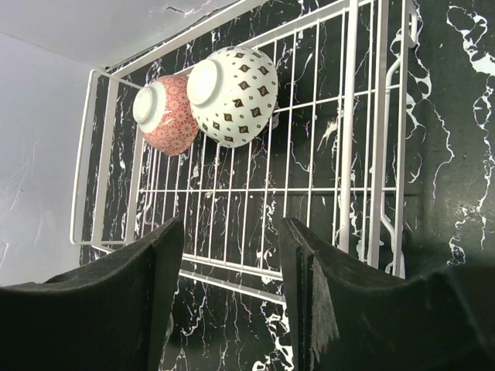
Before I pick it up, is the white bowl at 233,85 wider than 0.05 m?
yes
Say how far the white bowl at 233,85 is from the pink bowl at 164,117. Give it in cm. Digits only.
12.4
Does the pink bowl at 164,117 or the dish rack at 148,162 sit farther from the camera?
dish rack
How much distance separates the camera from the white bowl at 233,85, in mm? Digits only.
303
